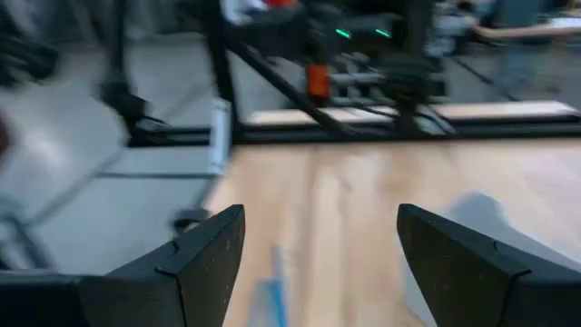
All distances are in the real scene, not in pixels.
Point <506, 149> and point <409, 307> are 40 centimetres apart.
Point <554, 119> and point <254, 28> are 62 centimetres apart.
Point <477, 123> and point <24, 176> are 320 centimetres apart.
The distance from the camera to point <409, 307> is 30 centimetres.
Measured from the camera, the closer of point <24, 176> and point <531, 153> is point <531, 153>.
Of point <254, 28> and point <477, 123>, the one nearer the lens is point <254, 28>.
